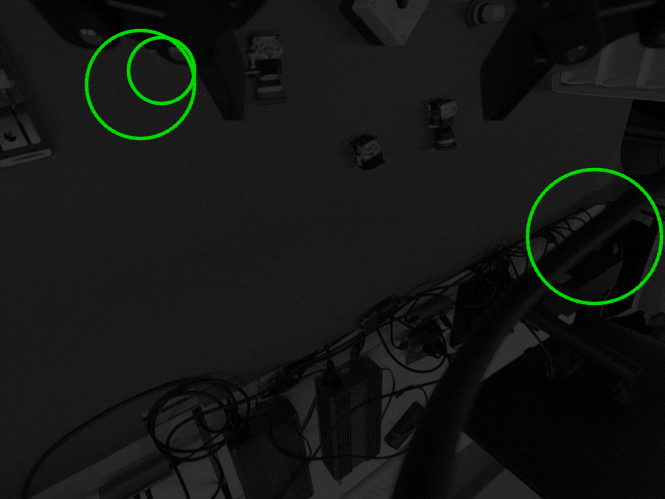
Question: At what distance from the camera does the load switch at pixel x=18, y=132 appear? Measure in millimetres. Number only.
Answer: 341

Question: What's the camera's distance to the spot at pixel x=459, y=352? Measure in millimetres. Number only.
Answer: 94

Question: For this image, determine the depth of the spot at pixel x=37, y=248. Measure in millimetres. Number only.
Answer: 423

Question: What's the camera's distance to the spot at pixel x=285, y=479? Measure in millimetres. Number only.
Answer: 714

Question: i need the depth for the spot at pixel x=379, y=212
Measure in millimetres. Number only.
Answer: 671

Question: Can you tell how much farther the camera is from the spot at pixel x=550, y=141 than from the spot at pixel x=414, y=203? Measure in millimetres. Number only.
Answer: 160

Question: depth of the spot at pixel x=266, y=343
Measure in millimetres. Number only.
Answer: 641

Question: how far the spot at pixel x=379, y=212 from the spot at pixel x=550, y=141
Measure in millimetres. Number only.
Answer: 472

